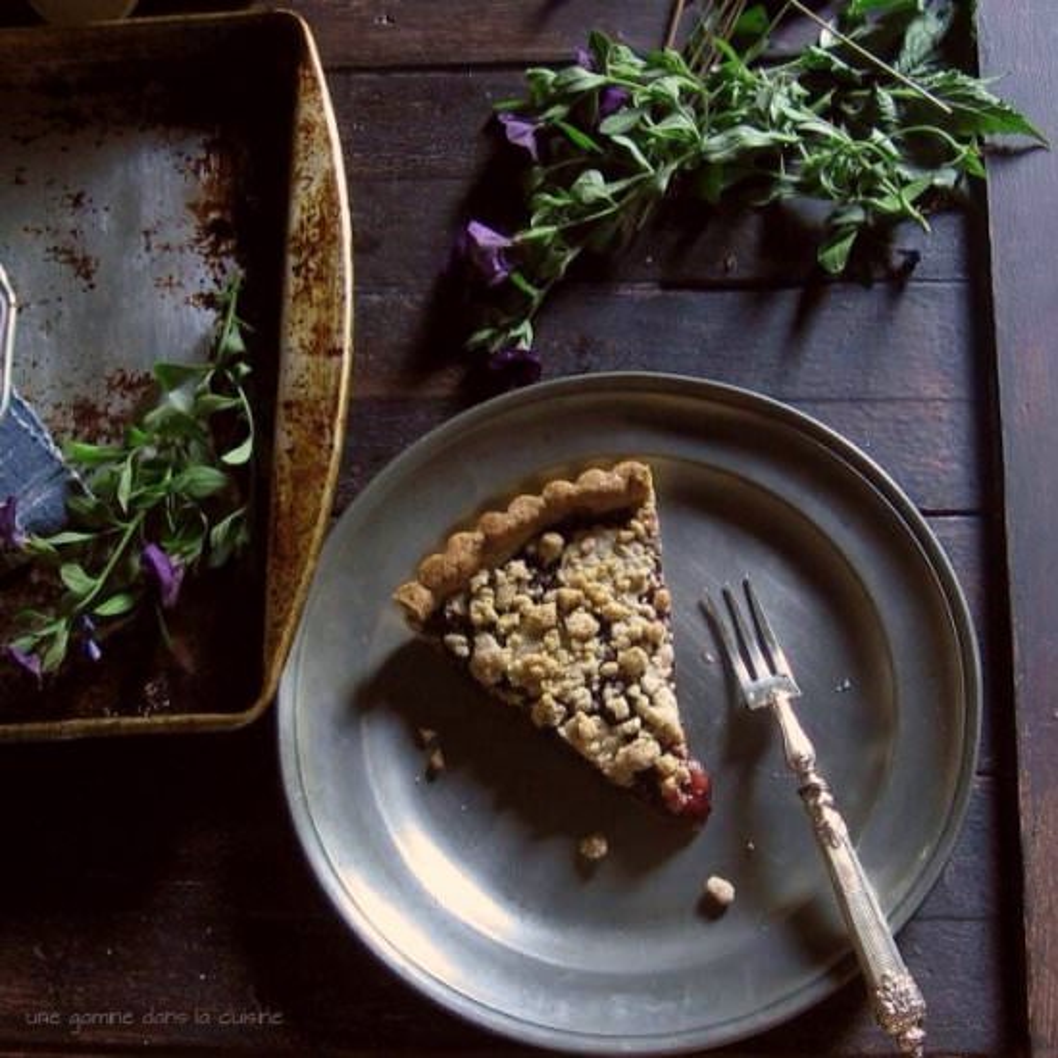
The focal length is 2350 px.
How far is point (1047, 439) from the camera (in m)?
0.805
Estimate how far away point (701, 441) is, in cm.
80.5
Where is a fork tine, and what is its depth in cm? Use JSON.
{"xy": [728, 643], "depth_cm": 79.8}
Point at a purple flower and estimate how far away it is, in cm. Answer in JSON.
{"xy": [485, 252], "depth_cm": 81.3}
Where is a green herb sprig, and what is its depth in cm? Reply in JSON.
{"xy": [147, 504], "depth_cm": 79.0}
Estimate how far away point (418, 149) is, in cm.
84.6
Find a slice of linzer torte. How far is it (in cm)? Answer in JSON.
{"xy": [572, 626], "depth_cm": 79.5}
